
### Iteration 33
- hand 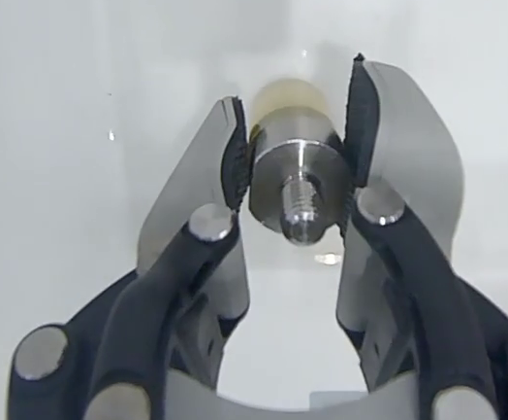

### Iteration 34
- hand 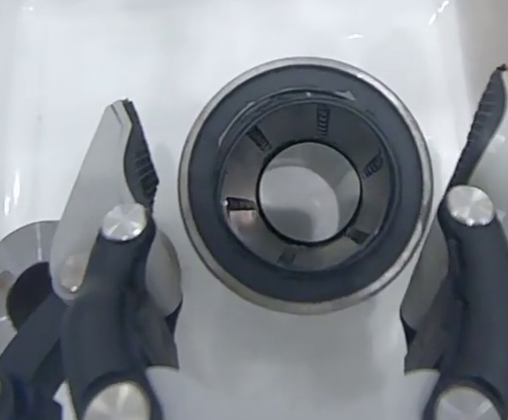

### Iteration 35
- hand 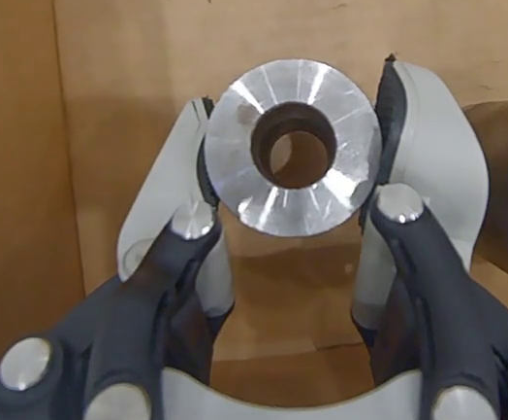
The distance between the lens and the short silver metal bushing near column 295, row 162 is 0.16 meters.
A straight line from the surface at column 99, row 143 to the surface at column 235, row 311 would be 0.07 meters long.
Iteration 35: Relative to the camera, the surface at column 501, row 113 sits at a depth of 0.12 meters.
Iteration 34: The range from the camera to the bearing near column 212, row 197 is 0.10 meters.
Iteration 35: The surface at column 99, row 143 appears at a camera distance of 0.16 meters.
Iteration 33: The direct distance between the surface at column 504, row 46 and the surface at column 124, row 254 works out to 0.15 meters.
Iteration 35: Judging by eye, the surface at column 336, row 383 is 0.16 meters from the camera.
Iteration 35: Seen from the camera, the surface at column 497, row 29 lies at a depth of 0.14 meters.
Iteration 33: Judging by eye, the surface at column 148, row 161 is 0.16 meters from the camera.
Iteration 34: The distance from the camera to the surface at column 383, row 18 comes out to 0.16 meters.
